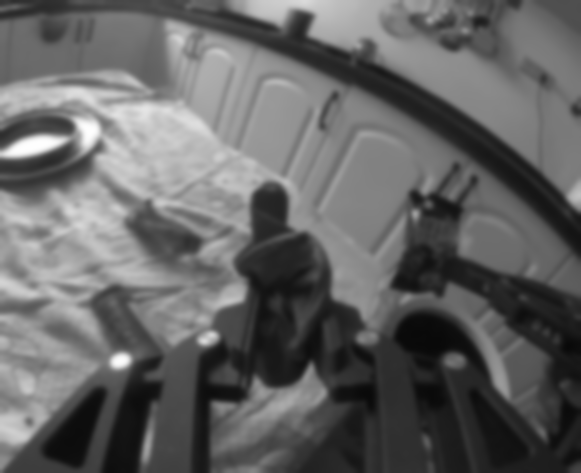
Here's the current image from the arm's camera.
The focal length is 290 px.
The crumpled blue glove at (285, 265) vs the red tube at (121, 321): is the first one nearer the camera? yep
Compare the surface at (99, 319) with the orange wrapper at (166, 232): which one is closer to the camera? the surface at (99, 319)
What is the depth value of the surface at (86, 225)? 22.4 cm
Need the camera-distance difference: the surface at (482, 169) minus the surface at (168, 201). 29.3 cm
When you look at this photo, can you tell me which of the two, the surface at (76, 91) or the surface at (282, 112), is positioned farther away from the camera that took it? the surface at (282, 112)
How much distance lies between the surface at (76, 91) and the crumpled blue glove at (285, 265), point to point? 60.6 cm
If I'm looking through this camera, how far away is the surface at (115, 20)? 93.5 cm
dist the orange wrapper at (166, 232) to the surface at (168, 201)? 7.1 cm
